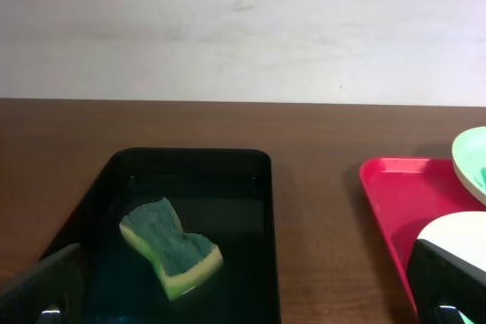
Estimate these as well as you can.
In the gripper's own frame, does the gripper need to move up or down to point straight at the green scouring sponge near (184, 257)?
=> Move down.
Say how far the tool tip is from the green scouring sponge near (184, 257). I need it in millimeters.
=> Estimated at 196 millimeters.
